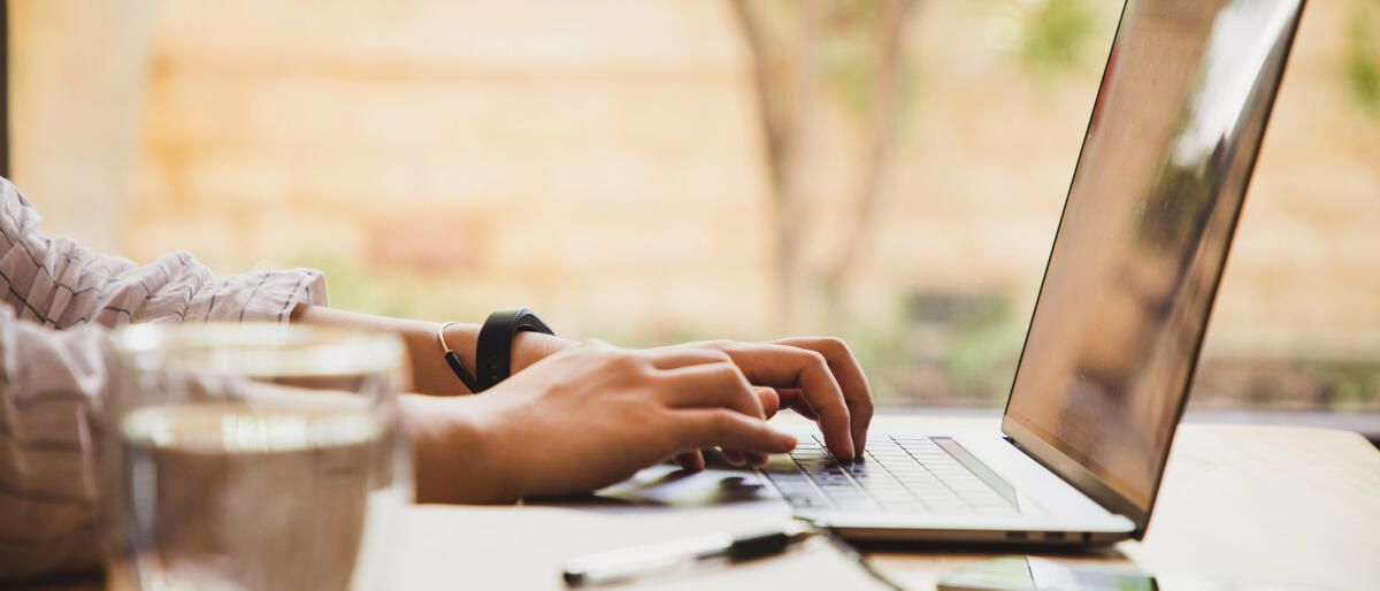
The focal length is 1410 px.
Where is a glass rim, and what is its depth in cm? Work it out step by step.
Position in the image: (257, 350)
Edge pixels: (113, 344), (400, 352)
Apparent span = sqrt((400 - 113)^2 + (352 - 344)^2) = 287 px
Actual span: about 7.9 cm
Distance = focal length * actual span / apparent span = 1410 * 7.9 / 287 = 38.8 cm
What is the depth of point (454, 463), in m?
0.582
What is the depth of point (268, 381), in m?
0.388
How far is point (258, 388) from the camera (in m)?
0.389
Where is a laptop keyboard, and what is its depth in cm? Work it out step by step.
Position in the image: (883, 481)
Edge pixels: (761, 469), (1016, 508)
Apparent span = sqrt((1016 - 761)^2 + (508 - 469)^2) = 258 px
Actual span: about 11.6 cm
Distance = focal length * actual span / apparent span = 1410 * 11.6 / 258 = 63.4 cm
